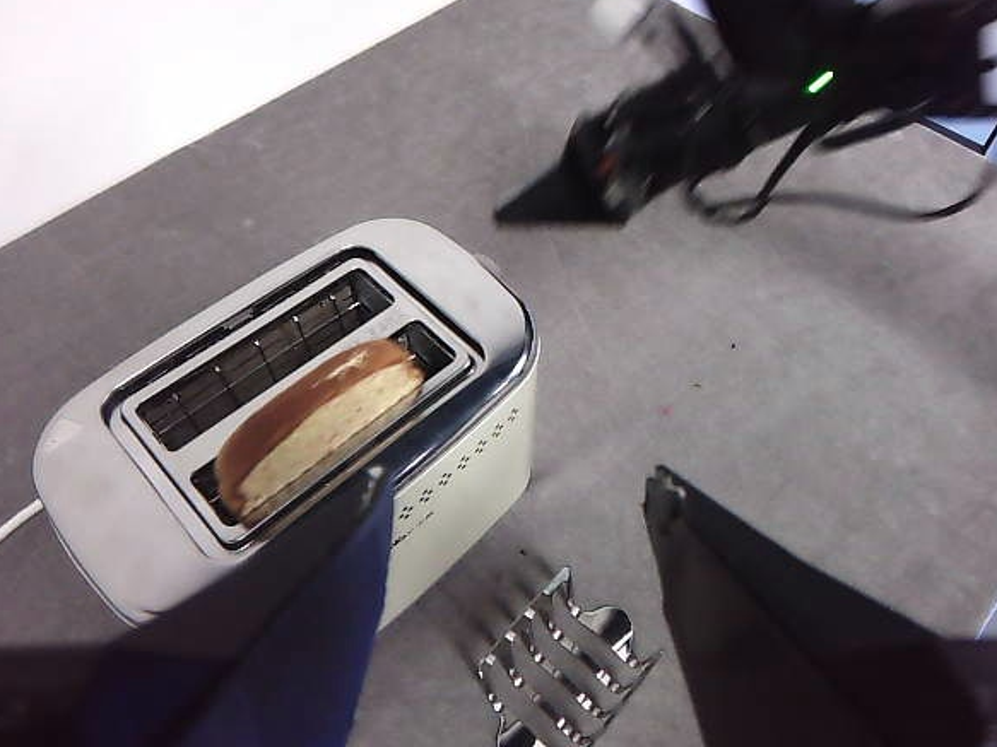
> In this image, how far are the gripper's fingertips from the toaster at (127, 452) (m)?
0.32 m.
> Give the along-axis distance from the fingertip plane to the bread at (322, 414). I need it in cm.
19 cm.
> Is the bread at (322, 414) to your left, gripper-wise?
Yes.
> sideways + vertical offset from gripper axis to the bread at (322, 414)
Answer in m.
Left by 0.09 m, down by 0.08 m.
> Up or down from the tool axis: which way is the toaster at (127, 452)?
Down.
